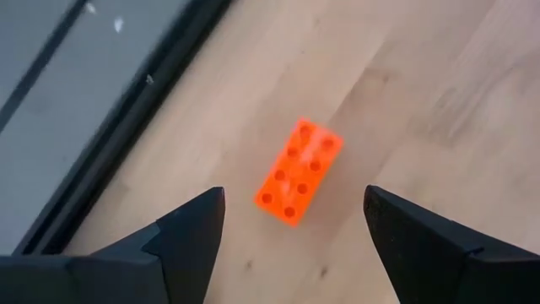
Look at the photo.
Straight-line range from the fingertips to the orange block: 5.8 centimeters.
